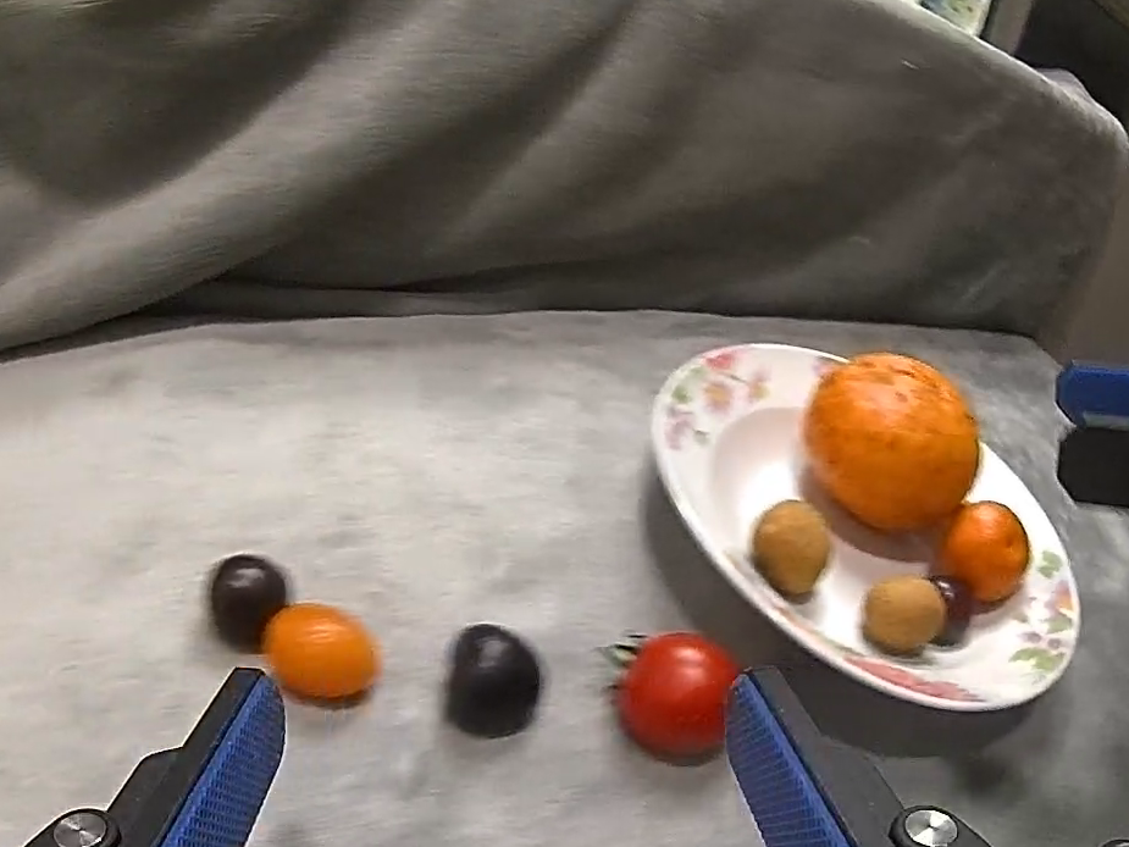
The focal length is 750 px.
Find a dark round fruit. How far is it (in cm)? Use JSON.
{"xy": [496, 670], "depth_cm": 18.2}
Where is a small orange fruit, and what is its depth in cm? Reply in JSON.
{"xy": [984, 548], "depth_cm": 22.5}
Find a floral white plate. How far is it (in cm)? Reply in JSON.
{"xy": [726, 422], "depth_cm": 27.5}
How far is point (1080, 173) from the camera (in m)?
0.370
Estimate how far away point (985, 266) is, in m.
0.409
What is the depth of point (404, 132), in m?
0.260
